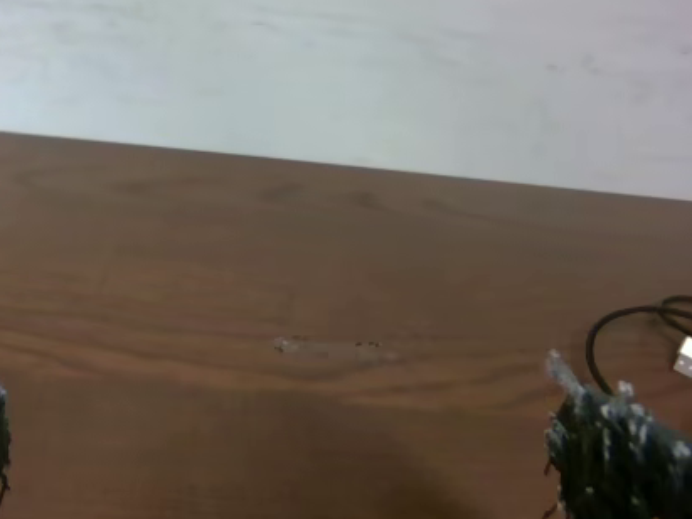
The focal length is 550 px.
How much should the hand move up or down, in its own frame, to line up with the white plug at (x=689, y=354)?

Down by 15.4 cm

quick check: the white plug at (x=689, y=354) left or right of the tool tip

right

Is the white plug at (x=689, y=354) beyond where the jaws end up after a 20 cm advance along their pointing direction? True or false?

True

